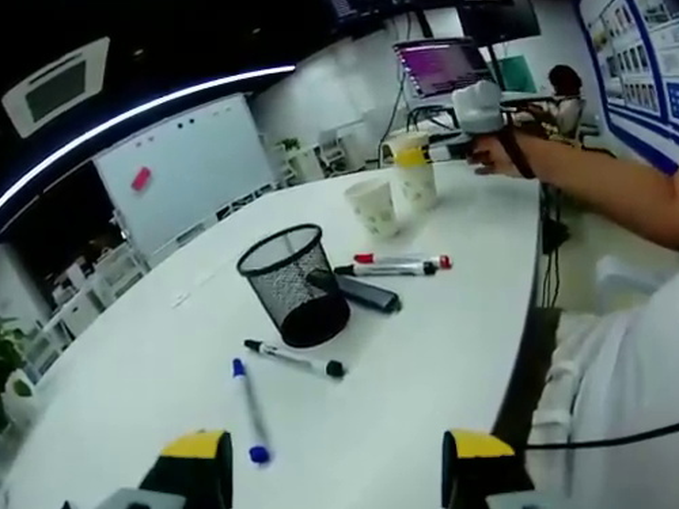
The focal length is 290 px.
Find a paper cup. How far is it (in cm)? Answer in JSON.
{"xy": [370, 197], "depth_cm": 38.0}
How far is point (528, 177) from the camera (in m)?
0.322
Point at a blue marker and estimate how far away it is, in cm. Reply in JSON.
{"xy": [261, 455], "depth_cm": 18.8}
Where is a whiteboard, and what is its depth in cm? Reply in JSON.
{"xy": [204, 155], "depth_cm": 123.3}
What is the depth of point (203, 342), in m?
0.373
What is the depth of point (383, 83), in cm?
381.5
